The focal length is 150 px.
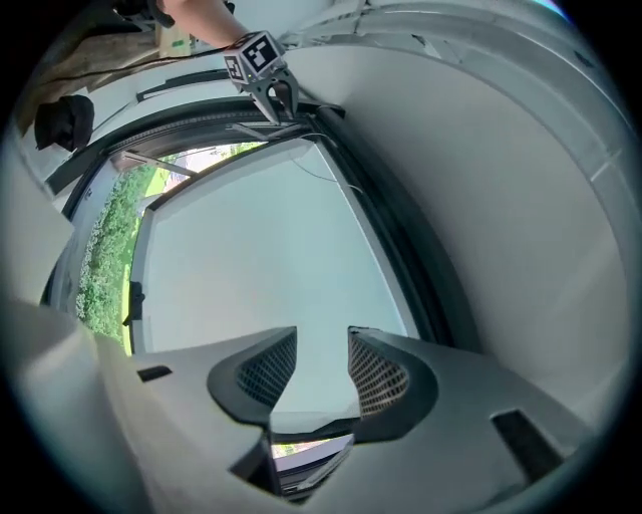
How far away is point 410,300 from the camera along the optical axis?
0.213 m

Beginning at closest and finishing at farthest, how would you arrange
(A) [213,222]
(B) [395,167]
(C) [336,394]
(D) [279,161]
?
1. (C) [336,394]
2. (B) [395,167]
3. (A) [213,222]
4. (D) [279,161]

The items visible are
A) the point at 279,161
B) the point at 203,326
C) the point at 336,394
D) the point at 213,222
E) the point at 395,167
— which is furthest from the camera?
the point at 279,161

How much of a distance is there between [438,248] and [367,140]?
396 millimetres

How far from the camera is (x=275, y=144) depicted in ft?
1.457

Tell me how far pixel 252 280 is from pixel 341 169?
1.054 ft

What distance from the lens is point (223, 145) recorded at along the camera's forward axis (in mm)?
409

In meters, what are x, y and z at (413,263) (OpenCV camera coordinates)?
(0.148, 0.016, 0.222)

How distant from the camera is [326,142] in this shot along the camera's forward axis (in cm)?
35.0

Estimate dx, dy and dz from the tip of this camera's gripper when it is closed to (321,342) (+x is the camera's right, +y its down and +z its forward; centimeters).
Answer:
(0.7, 12.3, 16.9)

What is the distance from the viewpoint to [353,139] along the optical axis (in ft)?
1.028

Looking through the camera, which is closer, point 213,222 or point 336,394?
point 336,394

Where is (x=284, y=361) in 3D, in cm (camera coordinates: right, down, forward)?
(-2.6, 7.5, 9.1)

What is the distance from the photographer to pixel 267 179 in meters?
0.436

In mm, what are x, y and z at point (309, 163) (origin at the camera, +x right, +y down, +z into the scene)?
(-39, -294, 449)

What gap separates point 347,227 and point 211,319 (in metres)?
0.399

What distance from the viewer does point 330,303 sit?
0.994 ft

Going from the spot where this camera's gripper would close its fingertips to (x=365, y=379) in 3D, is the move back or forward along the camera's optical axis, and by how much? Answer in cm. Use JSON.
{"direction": "back", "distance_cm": 2.6}

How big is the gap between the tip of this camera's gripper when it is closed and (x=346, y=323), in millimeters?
209

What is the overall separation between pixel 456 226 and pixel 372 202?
0.587 ft

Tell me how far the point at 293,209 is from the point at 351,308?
0.282 metres

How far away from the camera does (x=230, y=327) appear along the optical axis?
0.957 feet

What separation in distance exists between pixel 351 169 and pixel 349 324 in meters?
0.317

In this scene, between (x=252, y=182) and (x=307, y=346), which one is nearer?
(x=307, y=346)

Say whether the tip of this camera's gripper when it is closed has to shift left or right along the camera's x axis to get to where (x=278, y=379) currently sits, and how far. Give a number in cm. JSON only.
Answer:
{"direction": "left", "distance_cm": 2.2}

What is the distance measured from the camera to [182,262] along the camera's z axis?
1.170 feet

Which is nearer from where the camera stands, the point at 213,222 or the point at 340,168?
the point at 340,168
